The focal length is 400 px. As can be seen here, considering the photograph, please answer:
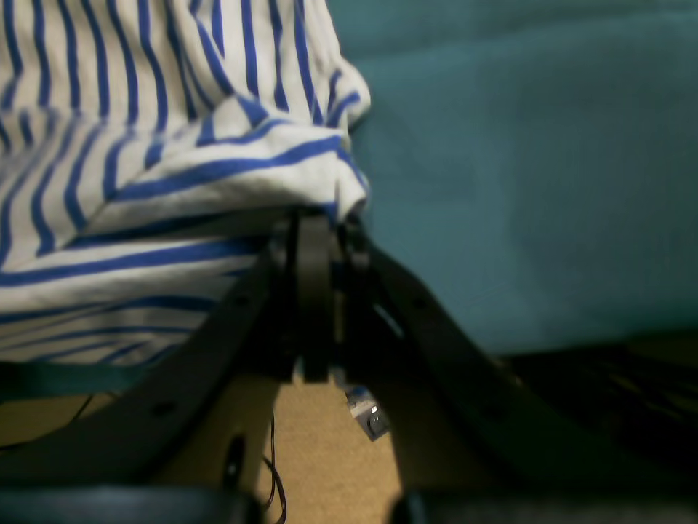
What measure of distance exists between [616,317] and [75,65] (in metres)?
0.29

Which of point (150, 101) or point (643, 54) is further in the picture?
point (643, 54)

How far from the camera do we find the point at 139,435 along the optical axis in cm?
5.1

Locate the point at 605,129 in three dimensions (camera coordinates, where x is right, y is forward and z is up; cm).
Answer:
(13.8, 22.1, 7.1)

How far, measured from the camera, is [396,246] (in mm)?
212

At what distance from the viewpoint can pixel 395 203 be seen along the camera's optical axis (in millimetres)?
214

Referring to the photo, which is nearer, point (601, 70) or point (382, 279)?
point (382, 279)

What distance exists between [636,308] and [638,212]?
0.165 ft

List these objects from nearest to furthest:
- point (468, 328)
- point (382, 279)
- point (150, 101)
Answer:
point (382, 279), point (150, 101), point (468, 328)

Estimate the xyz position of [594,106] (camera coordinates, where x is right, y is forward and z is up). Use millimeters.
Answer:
(133, 222, 84)

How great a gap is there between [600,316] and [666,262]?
0.149ft

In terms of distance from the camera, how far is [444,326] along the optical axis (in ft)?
0.25

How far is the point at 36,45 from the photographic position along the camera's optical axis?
178 mm

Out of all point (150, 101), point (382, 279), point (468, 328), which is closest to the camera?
point (382, 279)

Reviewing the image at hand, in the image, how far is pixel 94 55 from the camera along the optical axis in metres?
0.18

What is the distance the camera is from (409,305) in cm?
8.1

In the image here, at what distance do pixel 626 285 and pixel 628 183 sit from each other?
0.05 metres

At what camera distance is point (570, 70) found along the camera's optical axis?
224 millimetres

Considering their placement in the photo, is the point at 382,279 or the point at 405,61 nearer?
the point at 382,279

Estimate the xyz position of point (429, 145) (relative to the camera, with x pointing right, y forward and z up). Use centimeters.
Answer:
(4.3, 21.8, 6.3)

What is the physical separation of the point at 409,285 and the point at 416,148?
5.80 inches

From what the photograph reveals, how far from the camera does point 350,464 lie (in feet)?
3.11

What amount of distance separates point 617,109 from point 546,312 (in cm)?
11.8
